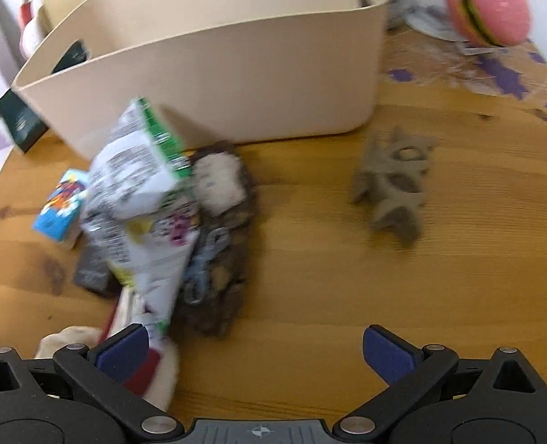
Kindly provide the distance between the pink burger toy at (488, 9) and the point at (237, 32).
=> 25.9cm.
Which of these is closer to the viewer: the pink burger toy at (488, 9) or the point at (298, 369)?
=> The point at (298, 369).
How far does the point at (444, 114) lie from the point of view of this shot?
=> 24.4cm.
Camera-to-point at (299, 229) range?
=> 20.9cm.
